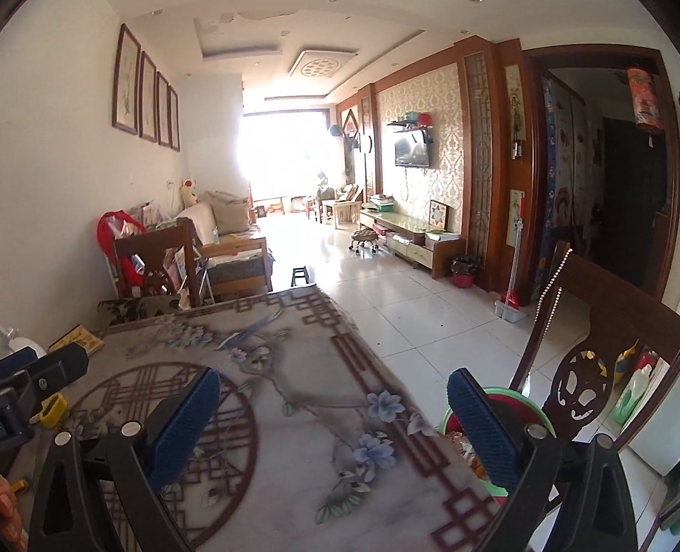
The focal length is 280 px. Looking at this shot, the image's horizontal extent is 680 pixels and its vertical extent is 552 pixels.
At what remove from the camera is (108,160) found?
101.8 cm

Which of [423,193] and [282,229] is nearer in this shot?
[423,193]

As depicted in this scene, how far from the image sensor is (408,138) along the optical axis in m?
3.09

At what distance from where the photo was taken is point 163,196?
203.9 centimetres

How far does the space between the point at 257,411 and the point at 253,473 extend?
0.12 metres

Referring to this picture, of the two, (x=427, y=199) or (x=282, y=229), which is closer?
(x=427, y=199)

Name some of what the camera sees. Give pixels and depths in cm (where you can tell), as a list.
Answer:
- green-rimmed bin (521, 401): 44.6 cm
- tiled floor (425, 314): 207.4 cm
- wooden chair (608, 350)

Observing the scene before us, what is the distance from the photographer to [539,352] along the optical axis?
148.5 centimetres

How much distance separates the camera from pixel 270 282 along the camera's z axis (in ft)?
7.53

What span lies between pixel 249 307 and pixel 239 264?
1.60 m

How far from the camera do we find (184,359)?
511 mm

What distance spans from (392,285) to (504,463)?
255.5 centimetres

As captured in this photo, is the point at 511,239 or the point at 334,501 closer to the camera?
the point at 334,501

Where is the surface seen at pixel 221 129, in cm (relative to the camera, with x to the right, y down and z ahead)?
(-148.5, -190.2, 302.9)

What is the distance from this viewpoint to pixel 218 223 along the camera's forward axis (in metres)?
3.29

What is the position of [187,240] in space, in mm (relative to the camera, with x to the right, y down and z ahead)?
(-591, -144, 980)

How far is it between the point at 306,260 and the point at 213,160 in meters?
1.79

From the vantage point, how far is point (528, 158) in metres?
1.70
